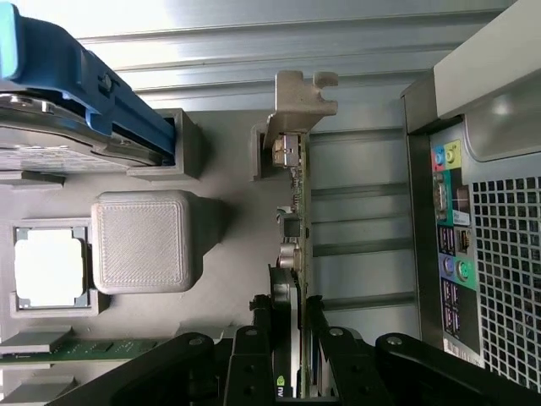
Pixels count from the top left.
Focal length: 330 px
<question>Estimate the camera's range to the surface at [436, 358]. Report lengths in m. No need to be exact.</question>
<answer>0.09</answer>
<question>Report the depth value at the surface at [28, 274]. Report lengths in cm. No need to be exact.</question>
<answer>21</answer>
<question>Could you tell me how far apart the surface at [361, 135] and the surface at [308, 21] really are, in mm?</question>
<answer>90</answer>
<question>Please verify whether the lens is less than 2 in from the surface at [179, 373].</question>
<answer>no</answer>
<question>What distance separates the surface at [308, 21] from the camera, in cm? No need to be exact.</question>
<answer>24</answer>
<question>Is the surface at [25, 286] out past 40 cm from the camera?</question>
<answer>no</answer>
